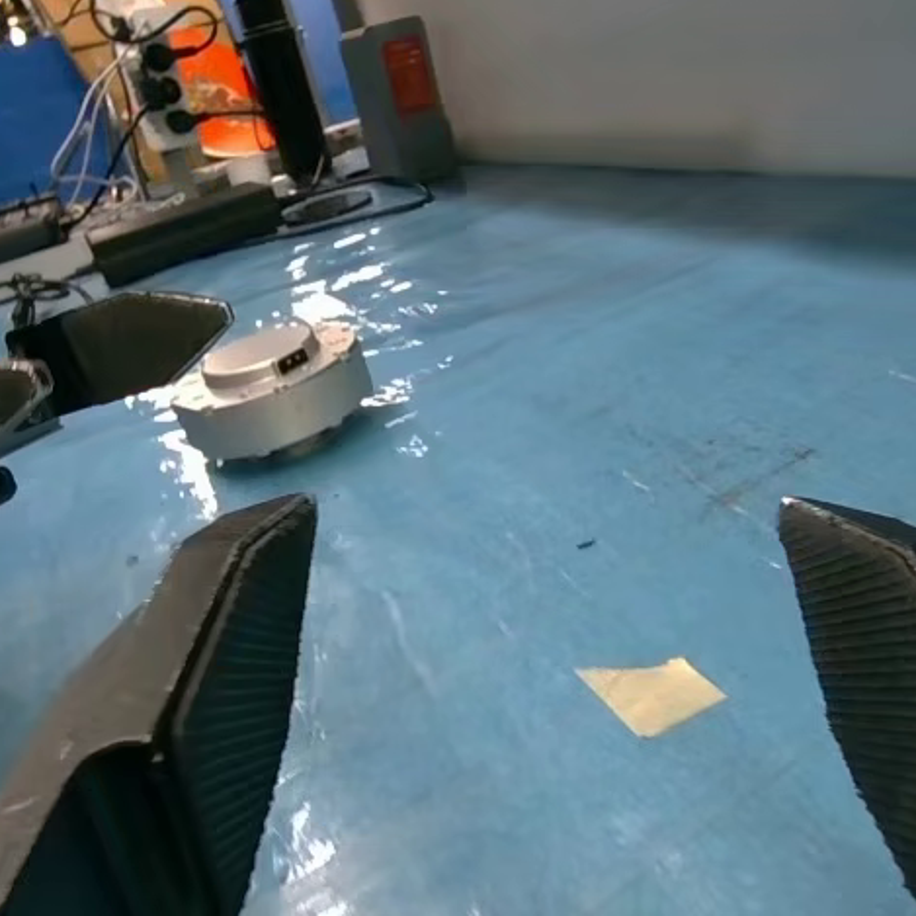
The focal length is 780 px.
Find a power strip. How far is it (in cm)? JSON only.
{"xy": [161, 90], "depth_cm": 87.5}
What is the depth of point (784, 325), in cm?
36.6
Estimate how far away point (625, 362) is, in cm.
36.9
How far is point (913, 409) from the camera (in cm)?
27.9
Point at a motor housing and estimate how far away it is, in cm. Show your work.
Pixel: (274, 389)
Edge pixels: (181, 423), (365, 357)
Apparent size = sqrt((365 - 181)^2 + (423 - 357)^2) = 195 px
Physical size: about 8.6 cm
Depth = focal length * physical size / apparent size = 780 * 8.6 / 195 = 34.4 cm
